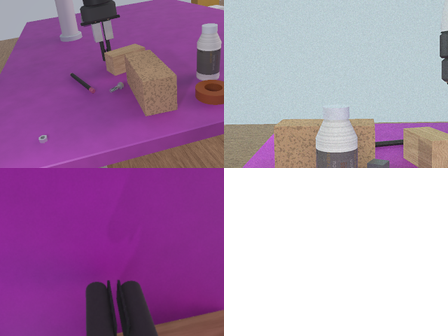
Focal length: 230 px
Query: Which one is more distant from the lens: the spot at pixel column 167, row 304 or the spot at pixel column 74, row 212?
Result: The spot at pixel column 167, row 304
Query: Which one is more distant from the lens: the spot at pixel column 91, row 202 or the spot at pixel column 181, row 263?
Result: The spot at pixel column 181, row 263
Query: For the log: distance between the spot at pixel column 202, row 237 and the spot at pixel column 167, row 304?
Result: 46 millimetres
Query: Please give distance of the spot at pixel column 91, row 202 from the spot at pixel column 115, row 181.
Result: 14 millimetres
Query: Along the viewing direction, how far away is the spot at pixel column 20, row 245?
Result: 110 millimetres
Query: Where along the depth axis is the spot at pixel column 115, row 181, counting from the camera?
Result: 103 millimetres
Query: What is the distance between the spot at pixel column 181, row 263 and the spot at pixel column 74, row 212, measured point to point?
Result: 65 millimetres
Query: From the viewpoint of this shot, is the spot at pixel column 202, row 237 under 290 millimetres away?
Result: Yes
